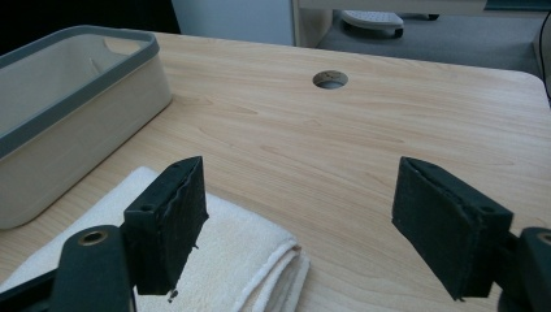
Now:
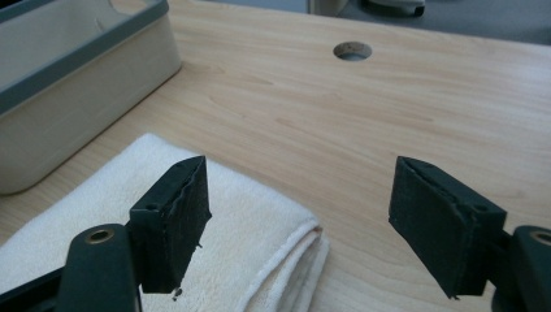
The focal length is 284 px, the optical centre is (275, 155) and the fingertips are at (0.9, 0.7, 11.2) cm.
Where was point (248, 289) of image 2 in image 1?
[234, 305]
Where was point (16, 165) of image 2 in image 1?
[17, 201]
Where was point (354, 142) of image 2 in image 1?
[332, 165]
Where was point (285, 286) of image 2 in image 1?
[267, 301]
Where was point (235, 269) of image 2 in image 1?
[222, 288]
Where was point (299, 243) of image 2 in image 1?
[279, 262]
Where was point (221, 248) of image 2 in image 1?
[210, 270]
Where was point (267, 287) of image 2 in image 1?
[251, 303]
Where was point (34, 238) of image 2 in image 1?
[38, 270]
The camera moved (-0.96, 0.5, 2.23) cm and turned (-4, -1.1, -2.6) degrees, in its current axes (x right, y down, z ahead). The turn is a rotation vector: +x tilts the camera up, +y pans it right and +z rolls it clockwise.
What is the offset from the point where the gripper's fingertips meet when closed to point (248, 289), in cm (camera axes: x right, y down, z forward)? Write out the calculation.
In image 1: (234, 305)
Lens distortion: small
With the camera's turn undone = (234, 305) rotated by (4, 1.1, 2.6) degrees = (235, 278)
Disparity in x = 235 - 248 = -13 px
Pixels from centre = 235 - 275 = -40 px
Depth = (focal length * move right - pixels from centre * move ahead) / disparity = (284 * (-0.96) - (-40) * 2.23) / (-13) = (-272.64 - (-89.2)) / (-13) = -183.44 / (-13) = 14.1 cm
Right of the camera = (x - centre x) * depth / focal length = (248 - 275) * 14.1 / 284 = -1.3 cm
Down from the camera = (y - centre y) * depth / focal length = (289 - 155) * 14.1 / 284 = 6.7 cm
From the fingertips = (right, down, depth) - fingertips = (-1.3, 6.7, 14.1) - (0.9, 0.7, 11.2) = (-2.2, 6.0, 2.9) cm
Between the fingers? no
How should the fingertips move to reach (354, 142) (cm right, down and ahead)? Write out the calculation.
In image 1: (332, 165)
Lens distortion: small
With the camera's turn undone = (332, 165) rotated by (4, 1.1, 2.6) degrees = (338, 148)
Disparity in x = 338 - 354 = -16 px
Pixels from centre = 338 - 275 = 63 px
Depth = (focal length * move right - pixels from centre * move ahead) / disparity = (284 * (-0.96) - 63 * 2.23) / (-16) = (-272.64 - 140.49) / (-16) = -413.13 / (-16) = 25.8 cm
Right of the camera = (x - centre x) * depth / focal length = (354 - 275) * 25.8 / 284 = 7.2 cm
Down from the camera = (y - centre y) * depth / focal length = (142 - 155) * 25.8 / 284 = -1.2 cm
From the fingertips = (right, down, depth) - fingertips = (7.2, -1.2, 25.8) - (0.9, 0.7, 11.2) = (6.3, -1.9, 14.6) cm
Between the fingers? no
